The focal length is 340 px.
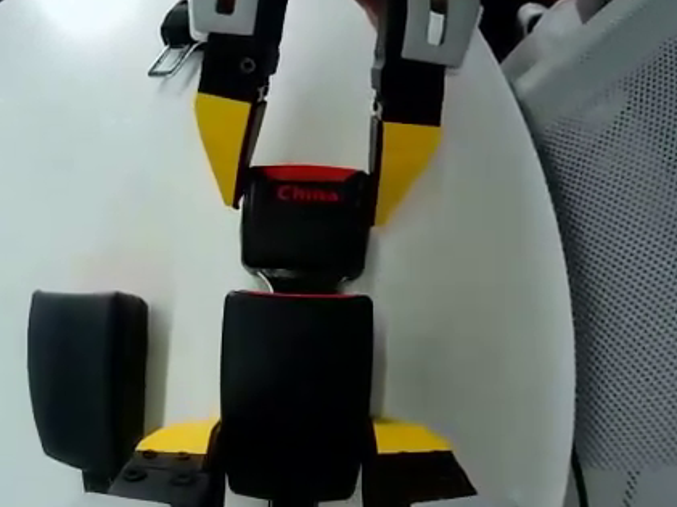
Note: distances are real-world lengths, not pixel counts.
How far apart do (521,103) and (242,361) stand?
23.9 cm

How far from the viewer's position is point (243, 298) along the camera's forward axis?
10.5 cm

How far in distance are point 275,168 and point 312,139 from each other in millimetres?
45

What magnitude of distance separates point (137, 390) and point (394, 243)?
0.124m

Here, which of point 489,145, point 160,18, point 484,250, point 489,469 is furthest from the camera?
point 160,18

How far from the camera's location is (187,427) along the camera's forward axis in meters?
0.085

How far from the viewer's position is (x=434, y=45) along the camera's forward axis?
0.318 ft

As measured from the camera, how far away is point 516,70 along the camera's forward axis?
209 millimetres

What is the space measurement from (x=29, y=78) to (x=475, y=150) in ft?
1.164

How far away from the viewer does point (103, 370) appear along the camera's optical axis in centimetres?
9.2

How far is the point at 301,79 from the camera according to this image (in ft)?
0.589

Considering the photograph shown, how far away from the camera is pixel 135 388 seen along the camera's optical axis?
10.6cm

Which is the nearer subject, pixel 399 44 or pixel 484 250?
pixel 399 44

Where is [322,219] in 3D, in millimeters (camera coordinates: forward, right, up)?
(125, -6, 12)

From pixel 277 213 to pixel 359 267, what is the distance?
1.45 inches

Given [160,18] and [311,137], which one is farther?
[160,18]

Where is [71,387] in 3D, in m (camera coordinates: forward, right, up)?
(0.088, -0.094, -0.049)

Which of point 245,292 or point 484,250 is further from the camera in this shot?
point 484,250

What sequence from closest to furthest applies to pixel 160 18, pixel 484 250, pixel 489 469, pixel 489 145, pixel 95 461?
pixel 95 461
pixel 489 469
pixel 484 250
pixel 489 145
pixel 160 18

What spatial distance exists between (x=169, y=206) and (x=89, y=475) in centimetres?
12.9

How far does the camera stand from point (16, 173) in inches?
5.64

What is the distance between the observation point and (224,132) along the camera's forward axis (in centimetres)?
11.1

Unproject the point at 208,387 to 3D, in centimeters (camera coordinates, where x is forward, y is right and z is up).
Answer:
(12.1, -5.0, -5.3)
